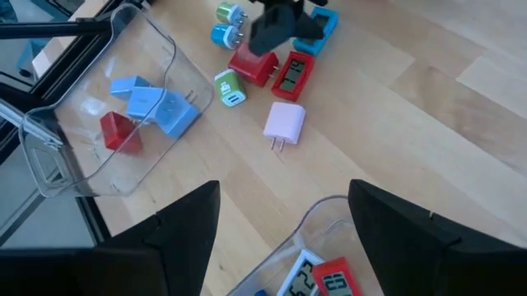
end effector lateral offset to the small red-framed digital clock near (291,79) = Right: 0.03m
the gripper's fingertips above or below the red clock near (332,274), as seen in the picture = Above
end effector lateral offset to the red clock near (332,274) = Right: 0.06m
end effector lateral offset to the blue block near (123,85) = Left: 0.23m
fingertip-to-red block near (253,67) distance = 0.29m
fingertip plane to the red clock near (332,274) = 0.10m
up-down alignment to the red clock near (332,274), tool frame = Down: 0.15m
